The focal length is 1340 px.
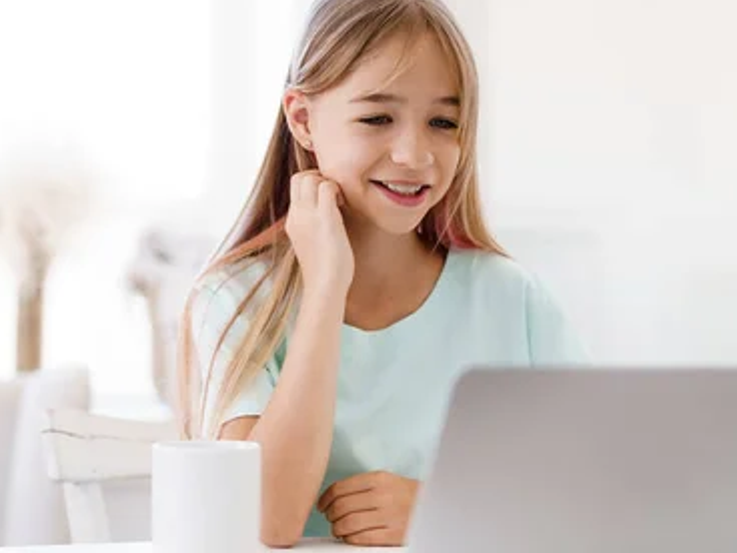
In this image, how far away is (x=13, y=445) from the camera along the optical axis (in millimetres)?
2325

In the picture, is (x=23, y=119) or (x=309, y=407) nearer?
(x=309, y=407)

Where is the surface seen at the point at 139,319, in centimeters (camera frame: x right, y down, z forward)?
(-57, 11, 334)

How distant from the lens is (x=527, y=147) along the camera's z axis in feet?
9.83

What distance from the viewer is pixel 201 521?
2.82 ft

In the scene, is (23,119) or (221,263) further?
(23,119)

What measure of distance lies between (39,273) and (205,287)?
1.69 metres

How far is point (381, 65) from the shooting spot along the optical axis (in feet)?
4.32

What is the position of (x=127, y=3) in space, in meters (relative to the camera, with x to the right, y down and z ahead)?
(-0.62, -0.71, 3.44)

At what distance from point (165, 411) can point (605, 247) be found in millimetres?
1102

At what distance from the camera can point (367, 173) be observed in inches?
52.2

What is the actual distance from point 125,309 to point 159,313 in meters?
0.25

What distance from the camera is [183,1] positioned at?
350 cm

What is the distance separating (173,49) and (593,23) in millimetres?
1121

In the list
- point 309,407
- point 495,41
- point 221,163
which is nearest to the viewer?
point 309,407

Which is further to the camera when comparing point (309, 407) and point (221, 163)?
point (221, 163)

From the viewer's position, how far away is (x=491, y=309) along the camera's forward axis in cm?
145

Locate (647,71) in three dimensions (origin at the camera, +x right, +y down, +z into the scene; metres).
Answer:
(0.63, -0.47, 3.05)

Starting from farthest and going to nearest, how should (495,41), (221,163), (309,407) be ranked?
(221,163) → (495,41) → (309,407)

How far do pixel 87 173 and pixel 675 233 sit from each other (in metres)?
1.34

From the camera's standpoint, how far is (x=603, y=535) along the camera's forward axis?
676mm

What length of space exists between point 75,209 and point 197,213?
553 mm

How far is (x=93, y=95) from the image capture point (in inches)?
134
